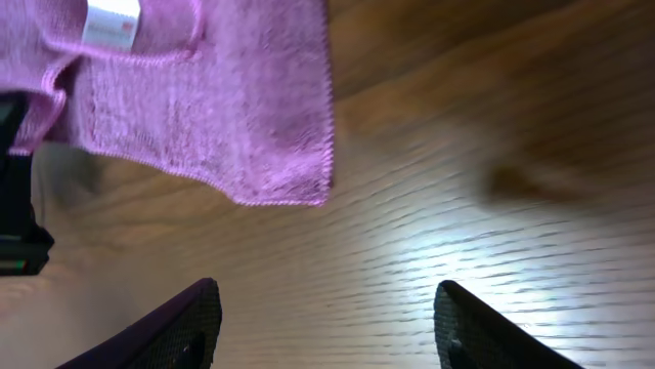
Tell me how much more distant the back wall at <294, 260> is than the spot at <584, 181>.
I can't see the back wall here.

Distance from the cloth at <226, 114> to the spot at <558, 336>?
Best guess: 15.6 cm.

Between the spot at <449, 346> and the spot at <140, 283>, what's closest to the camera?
The spot at <449, 346> is nearer the lens.

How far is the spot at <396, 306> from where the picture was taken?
Roughly 14.3 cm.

